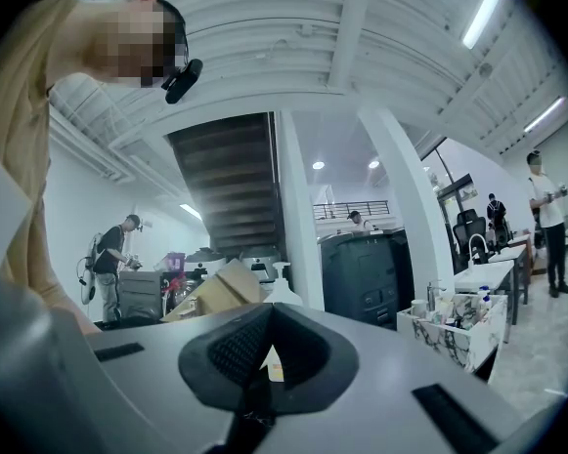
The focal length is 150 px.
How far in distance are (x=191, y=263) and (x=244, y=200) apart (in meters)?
1.25

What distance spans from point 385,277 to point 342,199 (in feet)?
22.83

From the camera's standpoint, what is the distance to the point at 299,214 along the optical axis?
1020 mm

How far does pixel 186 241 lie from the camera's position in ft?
11.98

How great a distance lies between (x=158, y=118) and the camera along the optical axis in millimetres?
1056

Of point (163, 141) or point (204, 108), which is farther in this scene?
point (163, 141)

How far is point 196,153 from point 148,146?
2.359 ft

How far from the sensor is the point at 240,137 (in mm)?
1647

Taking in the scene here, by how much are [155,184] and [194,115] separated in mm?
1577

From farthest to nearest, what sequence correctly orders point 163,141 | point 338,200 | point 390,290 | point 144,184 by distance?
point 338,200, point 144,184, point 163,141, point 390,290

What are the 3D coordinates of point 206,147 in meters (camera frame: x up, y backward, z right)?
(1.064, -1.690, -1.018)

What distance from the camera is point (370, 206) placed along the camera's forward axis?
734.1cm

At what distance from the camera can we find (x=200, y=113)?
1.18 metres

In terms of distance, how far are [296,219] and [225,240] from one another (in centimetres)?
210.7

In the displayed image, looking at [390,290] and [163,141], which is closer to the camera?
[390,290]

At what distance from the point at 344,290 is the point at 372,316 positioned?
287 mm

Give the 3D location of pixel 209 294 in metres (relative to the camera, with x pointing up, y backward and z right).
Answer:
(-0.340, -0.652, -0.371)

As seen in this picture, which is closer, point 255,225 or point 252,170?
point 252,170

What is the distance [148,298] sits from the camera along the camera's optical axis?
758mm

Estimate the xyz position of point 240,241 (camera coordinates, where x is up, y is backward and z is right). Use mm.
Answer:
(-287, -2806, -841)

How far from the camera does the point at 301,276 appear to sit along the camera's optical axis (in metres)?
1.11

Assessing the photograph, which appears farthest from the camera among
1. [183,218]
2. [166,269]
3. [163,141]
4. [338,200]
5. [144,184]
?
[338,200]

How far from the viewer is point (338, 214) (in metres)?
6.97
